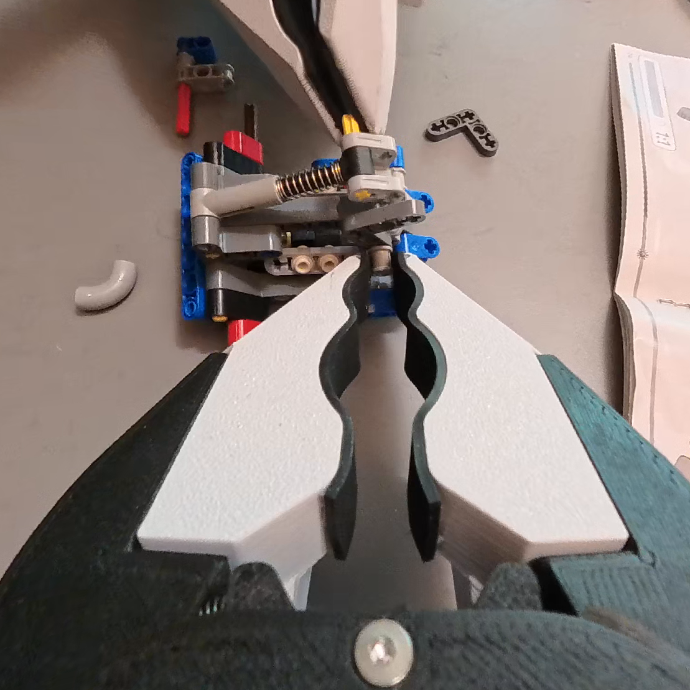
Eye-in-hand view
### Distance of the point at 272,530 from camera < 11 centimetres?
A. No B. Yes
B

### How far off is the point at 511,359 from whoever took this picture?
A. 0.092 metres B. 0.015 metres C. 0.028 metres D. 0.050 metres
A

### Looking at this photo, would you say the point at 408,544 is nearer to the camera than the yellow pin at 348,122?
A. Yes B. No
B

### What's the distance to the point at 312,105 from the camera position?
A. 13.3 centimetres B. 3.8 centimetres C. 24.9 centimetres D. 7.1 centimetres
A

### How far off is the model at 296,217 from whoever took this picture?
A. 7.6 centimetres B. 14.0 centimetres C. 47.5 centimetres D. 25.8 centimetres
B

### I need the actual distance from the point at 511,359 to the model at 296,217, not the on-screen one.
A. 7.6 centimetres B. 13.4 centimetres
A

